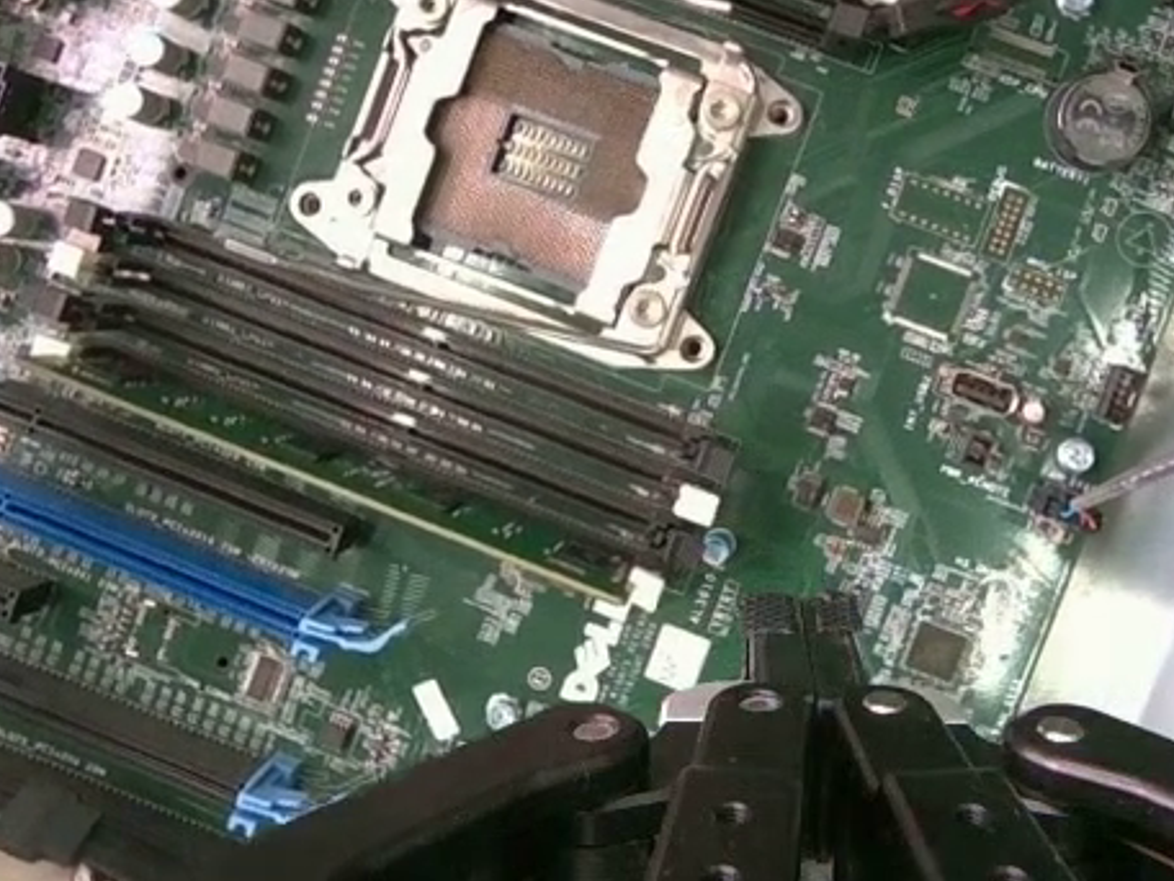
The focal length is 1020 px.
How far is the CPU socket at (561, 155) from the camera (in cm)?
23.0
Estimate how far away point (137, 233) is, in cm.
22.6
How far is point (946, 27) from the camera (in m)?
0.225
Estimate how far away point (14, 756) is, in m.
0.234
